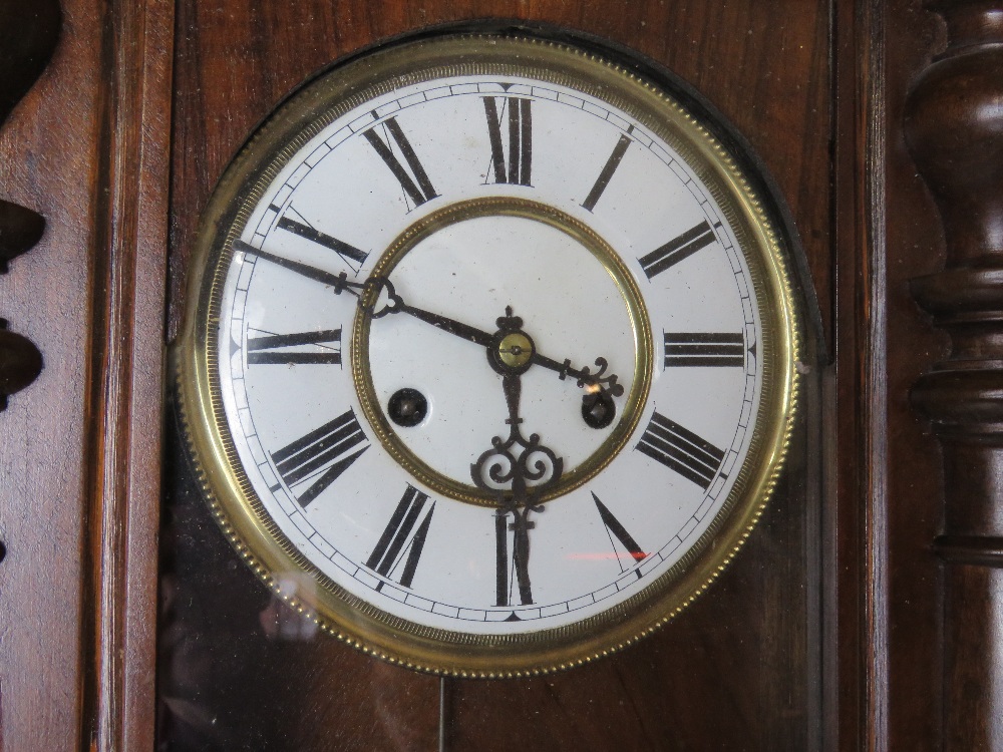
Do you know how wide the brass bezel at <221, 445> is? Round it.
It's about 18 centimetres across.
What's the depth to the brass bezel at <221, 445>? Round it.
The camera is 42 centimetres from the brass bezel at <221, 445>.
